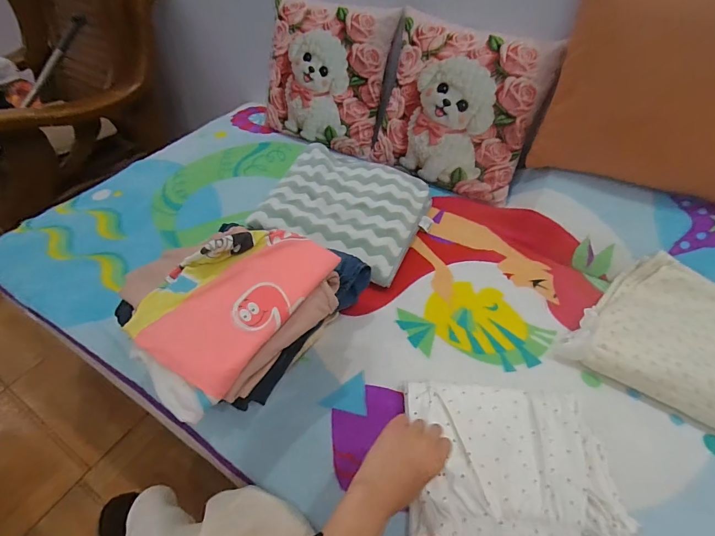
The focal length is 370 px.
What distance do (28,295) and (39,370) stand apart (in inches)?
19.49

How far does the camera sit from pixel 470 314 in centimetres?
69.4

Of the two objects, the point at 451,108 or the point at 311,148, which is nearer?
the point at 451,108

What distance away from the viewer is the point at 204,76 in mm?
1501

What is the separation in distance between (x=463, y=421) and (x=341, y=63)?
2.863 ft

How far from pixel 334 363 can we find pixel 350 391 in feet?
0.180

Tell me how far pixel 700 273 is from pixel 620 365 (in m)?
0.289

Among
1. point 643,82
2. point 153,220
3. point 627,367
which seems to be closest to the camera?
point 627,367

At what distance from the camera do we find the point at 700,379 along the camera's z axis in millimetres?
537

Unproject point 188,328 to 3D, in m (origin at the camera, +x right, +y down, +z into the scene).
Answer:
(-0.206, 0.073, 0.452)

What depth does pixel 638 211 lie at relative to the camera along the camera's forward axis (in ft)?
2.417

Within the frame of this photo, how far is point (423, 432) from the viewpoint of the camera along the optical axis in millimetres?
434

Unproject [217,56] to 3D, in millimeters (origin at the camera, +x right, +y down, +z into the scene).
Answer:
(-558, -840, 1481)

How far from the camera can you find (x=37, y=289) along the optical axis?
29.70 inches

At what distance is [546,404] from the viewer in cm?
55.2

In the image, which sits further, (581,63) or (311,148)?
(311,148)

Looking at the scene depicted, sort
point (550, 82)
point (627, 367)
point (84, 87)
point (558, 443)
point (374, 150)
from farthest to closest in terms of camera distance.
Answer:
point (84, 87)
point (374, 150)
point (550, 82)
point (627, 367)
point (558, 443)

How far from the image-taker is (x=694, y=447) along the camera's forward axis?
1.789ft

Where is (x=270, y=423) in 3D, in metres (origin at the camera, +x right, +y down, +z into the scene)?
(-0.135, 0.240, 0.575)

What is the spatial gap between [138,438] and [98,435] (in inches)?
4.98

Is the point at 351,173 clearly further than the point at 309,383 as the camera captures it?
Yes

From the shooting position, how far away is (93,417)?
1034 mm

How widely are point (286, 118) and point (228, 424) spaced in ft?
2.818
